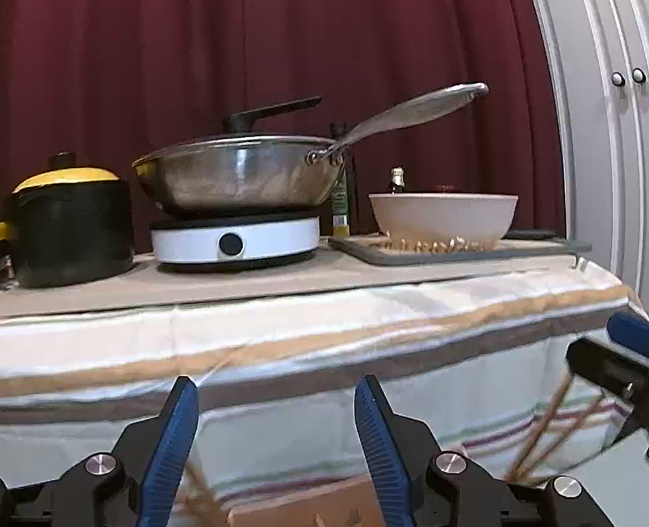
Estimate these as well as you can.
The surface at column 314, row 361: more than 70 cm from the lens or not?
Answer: nope
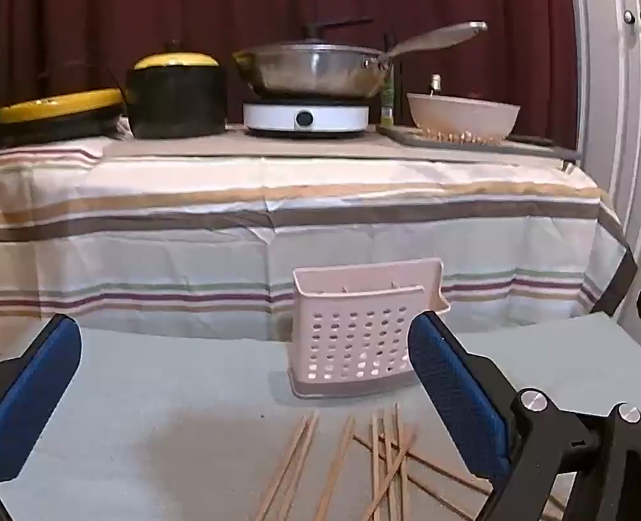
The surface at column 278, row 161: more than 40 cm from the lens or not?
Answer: yep
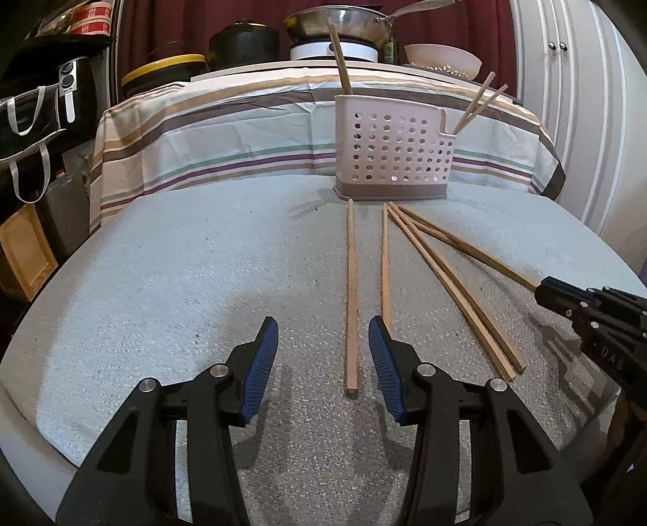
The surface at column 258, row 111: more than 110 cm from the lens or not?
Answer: nope
